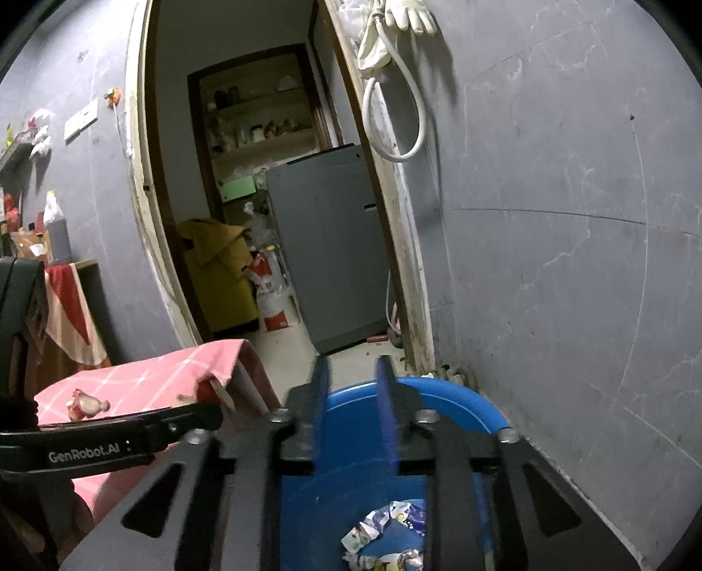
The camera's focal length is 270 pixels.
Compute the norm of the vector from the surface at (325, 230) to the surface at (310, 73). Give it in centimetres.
147.9 cm
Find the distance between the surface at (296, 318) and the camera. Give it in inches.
66.4 in
